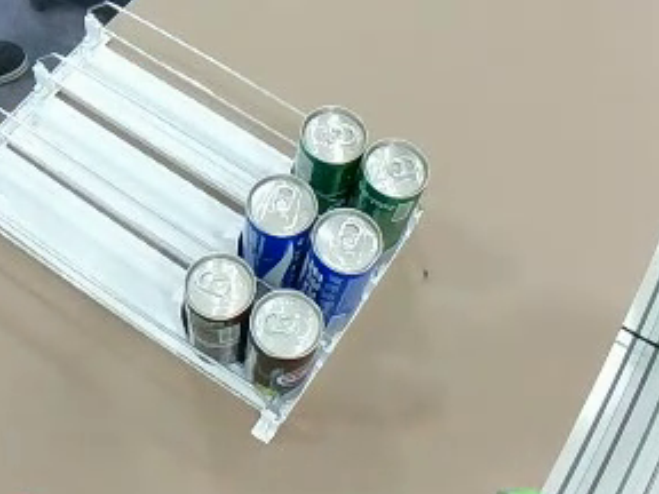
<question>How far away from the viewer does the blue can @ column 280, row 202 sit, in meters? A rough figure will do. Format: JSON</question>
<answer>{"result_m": 0.59}</answer>
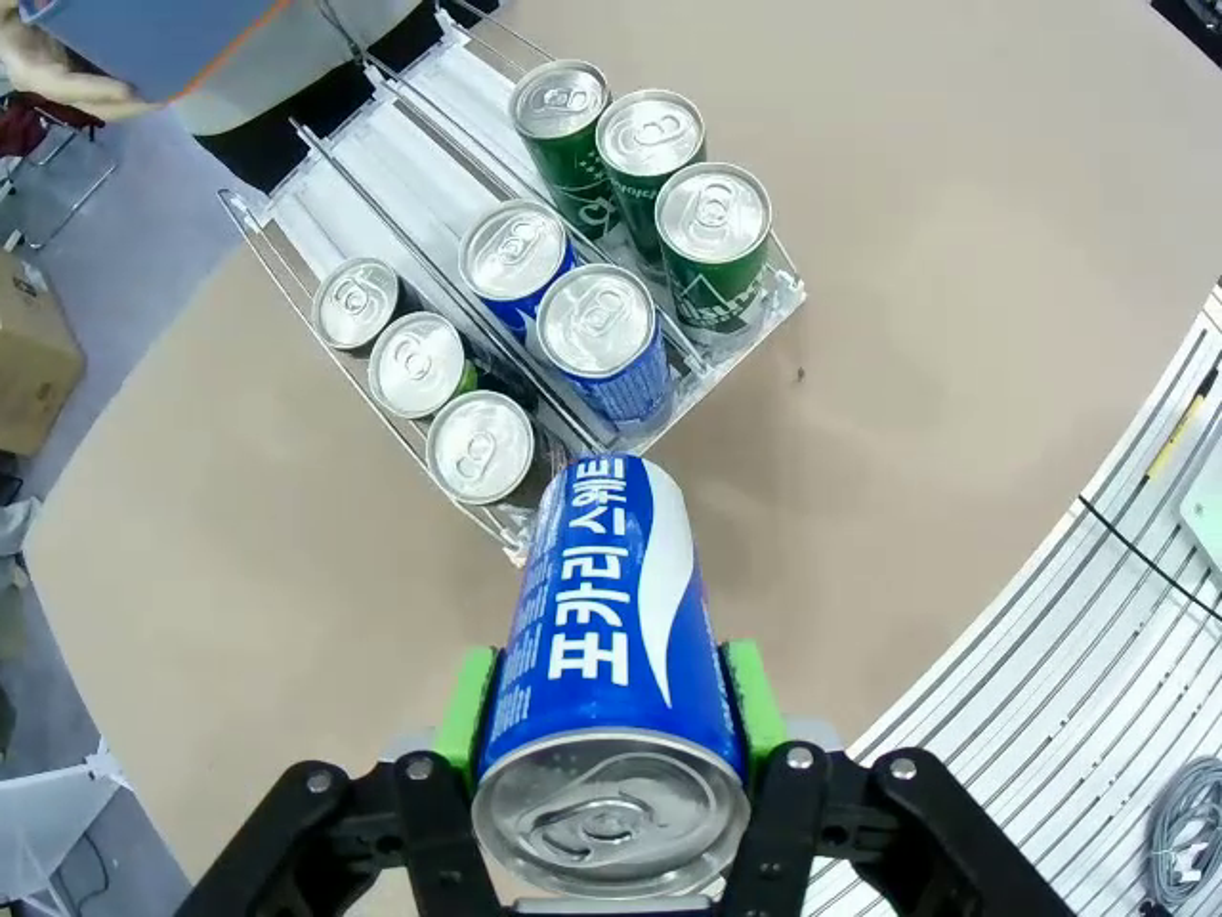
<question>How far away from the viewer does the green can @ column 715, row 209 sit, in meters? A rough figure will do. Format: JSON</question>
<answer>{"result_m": 0.29}</answer>
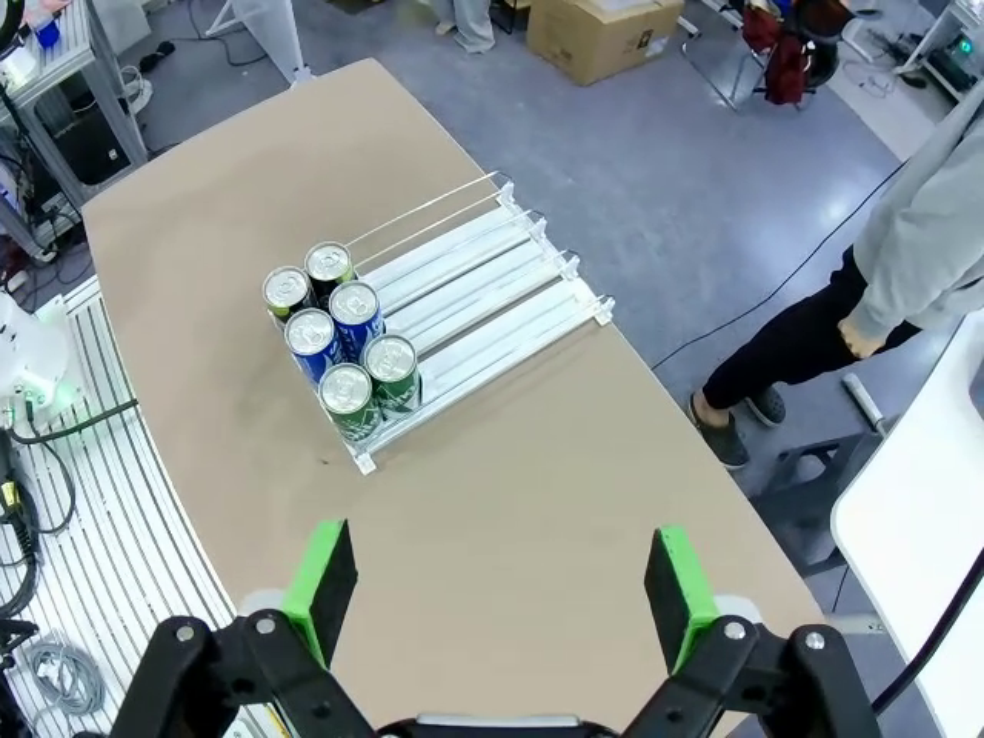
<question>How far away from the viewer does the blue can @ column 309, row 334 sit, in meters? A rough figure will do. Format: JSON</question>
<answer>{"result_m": 0.53}</answer>
